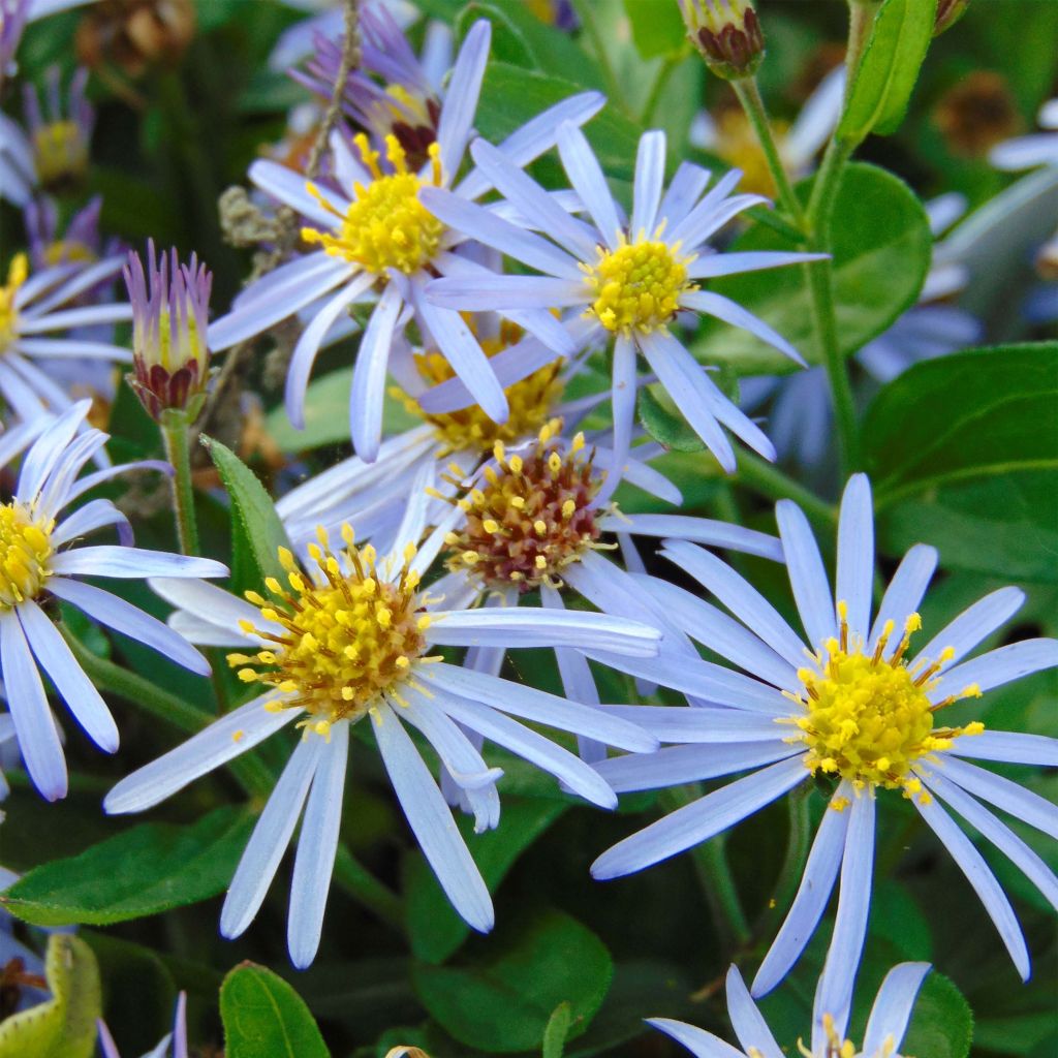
The aster flower at (387, 682) lies at roughly 9.9 cm from the camera.
The image puts the yellow disc floret at (336, 633) at a depth of 9.9 cm.
Between the purple-tipped bud at (169, 332) and the spot at pixel (25, 305), the one lying at greater depth is the spot at pixel (25, 305).
The depth of the serrated leaf at (861, 276) is 11.9 cm.
By my estimate, the spot at pixel (179, 580) is 10.0 cm from the camera.
